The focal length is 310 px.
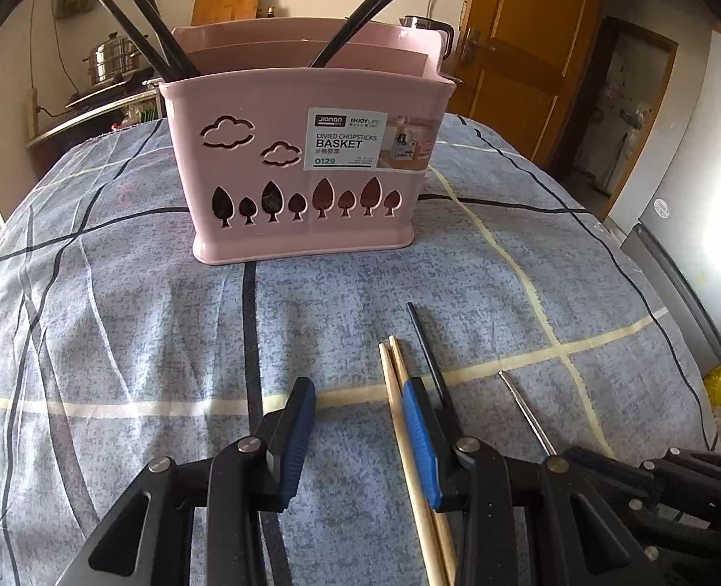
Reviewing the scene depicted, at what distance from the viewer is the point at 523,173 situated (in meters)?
0.341

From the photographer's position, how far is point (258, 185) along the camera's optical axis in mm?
148

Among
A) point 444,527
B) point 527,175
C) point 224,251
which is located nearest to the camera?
point 444,527

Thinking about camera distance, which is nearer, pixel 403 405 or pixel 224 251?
pixel 403 405

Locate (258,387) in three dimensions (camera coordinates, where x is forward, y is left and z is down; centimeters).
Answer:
(12.3, 4.4, 4.0)

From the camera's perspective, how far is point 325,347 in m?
0.141

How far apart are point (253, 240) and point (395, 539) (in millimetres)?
168

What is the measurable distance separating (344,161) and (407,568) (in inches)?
7.36

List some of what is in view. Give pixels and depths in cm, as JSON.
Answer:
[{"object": "thin metal chopstick", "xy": [522, 407], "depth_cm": 12.9}, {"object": "pink chopstick basket", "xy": [305, 219], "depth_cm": 17.2}, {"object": "black chopstick", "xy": [425, 343], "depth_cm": 14.7}]

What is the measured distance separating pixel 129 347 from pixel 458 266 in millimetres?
198

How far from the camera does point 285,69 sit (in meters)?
0.103

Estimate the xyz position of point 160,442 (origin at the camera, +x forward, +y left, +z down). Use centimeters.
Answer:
(9.7, 8.4, 6.1)

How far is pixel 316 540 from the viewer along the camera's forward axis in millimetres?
84

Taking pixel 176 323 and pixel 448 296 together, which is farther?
pixel 448 296

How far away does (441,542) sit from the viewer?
86 mm

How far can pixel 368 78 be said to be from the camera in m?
0.115

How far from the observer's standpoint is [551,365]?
14.7 cm

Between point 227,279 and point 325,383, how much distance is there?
0.269 feet
